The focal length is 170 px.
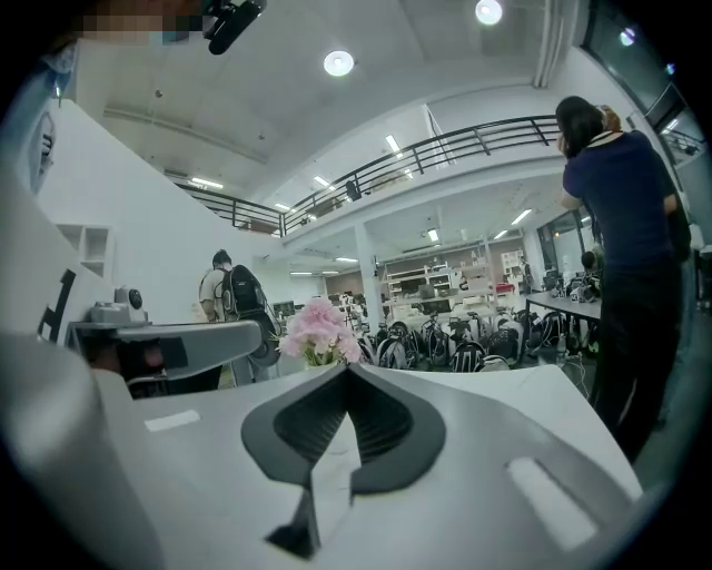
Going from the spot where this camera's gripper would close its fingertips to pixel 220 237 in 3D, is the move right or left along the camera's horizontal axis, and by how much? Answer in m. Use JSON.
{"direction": "left", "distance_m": 1.689}

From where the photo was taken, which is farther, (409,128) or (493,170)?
(409,128)

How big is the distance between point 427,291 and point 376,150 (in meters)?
4.998

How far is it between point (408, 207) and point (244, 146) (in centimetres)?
512.4

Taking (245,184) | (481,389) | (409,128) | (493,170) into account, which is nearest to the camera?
(481,389)

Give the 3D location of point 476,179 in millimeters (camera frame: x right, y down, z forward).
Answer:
(1953, -1591, 2043)

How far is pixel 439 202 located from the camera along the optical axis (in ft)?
8.521

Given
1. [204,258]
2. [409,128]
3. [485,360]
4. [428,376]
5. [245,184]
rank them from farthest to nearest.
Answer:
[245,184], [409,128], [204,258], [485,360], [428,376]

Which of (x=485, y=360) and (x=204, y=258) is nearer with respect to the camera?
(x=485, y=360)

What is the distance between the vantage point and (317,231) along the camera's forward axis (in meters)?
3.724

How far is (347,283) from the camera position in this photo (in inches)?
280.94

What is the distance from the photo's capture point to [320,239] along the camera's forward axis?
12.413 ft

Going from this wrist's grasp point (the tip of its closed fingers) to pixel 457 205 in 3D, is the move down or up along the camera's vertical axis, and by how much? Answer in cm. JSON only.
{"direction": "up", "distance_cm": 152.4}

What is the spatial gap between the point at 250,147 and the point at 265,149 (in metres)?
0.453

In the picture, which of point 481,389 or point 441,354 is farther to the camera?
point 441,354

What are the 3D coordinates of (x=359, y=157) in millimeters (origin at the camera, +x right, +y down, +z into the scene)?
(256, -4260, 5022)

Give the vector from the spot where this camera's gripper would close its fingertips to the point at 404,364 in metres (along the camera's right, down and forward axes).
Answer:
(0.614, 0.927, 1.691)

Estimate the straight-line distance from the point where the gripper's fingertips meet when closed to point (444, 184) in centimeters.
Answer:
313.2

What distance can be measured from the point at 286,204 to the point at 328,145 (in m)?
4.490

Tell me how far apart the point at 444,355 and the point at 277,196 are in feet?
26.398

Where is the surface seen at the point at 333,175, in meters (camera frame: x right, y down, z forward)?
(-0.745, -4.086, 5.842)

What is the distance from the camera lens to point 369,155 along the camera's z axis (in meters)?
4.934

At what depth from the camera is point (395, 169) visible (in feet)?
9.630

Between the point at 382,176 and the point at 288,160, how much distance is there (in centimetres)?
312.7

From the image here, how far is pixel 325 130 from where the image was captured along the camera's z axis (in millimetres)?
3408

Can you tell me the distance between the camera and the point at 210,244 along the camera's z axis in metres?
1.673

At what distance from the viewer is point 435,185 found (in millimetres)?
2390
